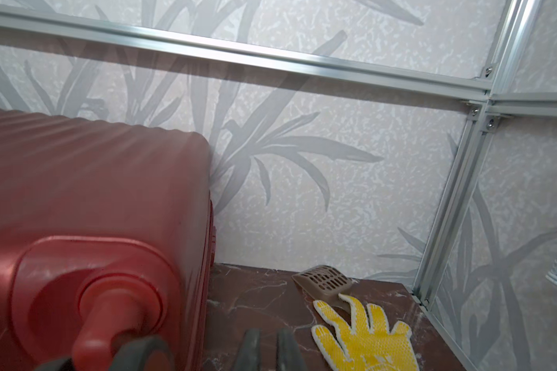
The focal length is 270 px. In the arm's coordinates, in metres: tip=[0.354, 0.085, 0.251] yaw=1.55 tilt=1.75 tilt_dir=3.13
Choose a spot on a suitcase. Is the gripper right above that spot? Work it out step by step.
Suitcase: pixel (56, 231)
Going straight down, the gripper lands at: (267, 347)
Error right in the picture ≈ -0.113 m
Error up in the picture ≈ 0.053 m
Picture right, in the arm's axes = (cos(yaw), sin(yaw)) = (cos(1.55), sin(1.55)) = (0.021, 1.000)
Picture up, in the arm's axes = (-sin(yaw), cos(yaw)) = (-1.000, 0.021)
Move = error right × picture right + error up × picture up = -0.113 × (0.021, 1.000) + 0.053 × (-1.000, 0.021) = (-0.055, -0.112) m
Target = tip + move = (0.354, 0.085) + (-0.055, -0.112) = (0.299, -0.027) m
Distance to move = √((-0.055)² + (-0.112)²) = 0.125 m
Lined up (within 0.02 m)? 0.125 ≥ 0.02, so no
